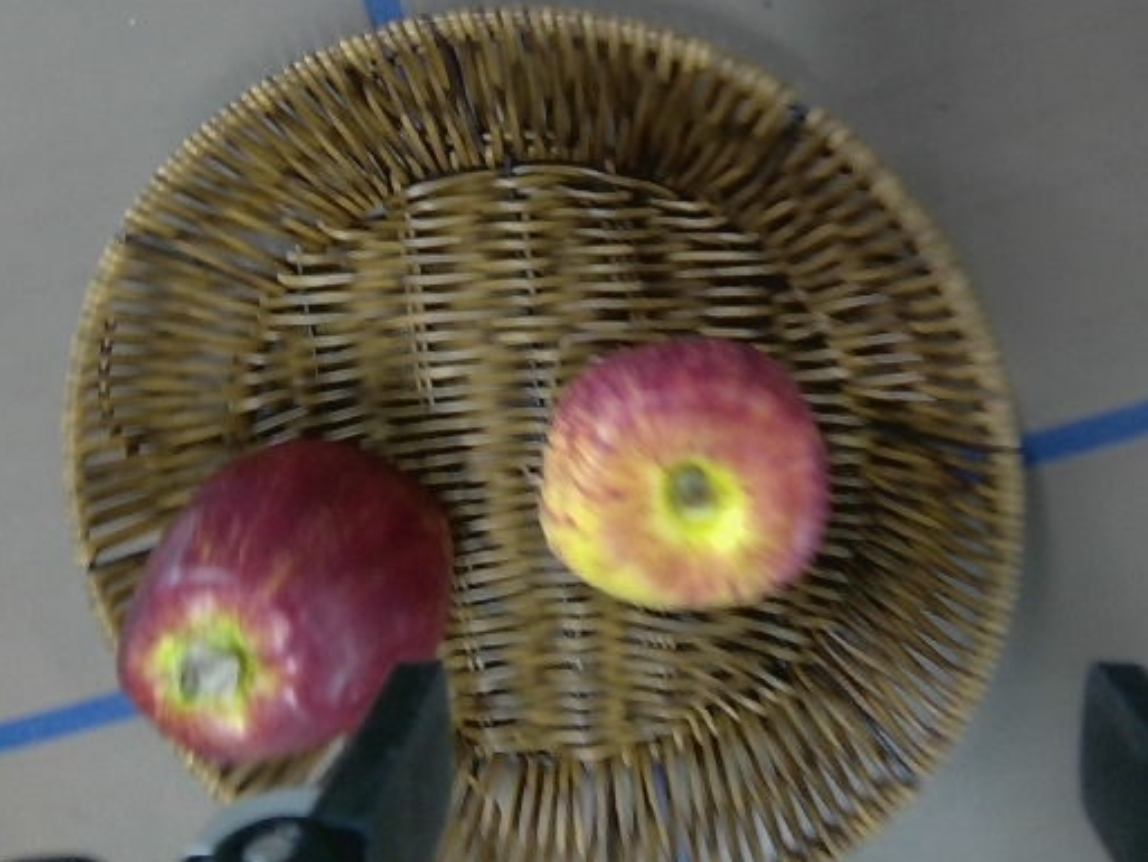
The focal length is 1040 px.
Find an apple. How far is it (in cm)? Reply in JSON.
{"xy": [683, 457], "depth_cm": 21.4}
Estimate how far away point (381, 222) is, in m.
0.259
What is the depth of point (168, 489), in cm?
27.0
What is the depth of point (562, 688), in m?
0.287
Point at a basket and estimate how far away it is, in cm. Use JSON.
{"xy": [464, 204], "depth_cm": 25.8}
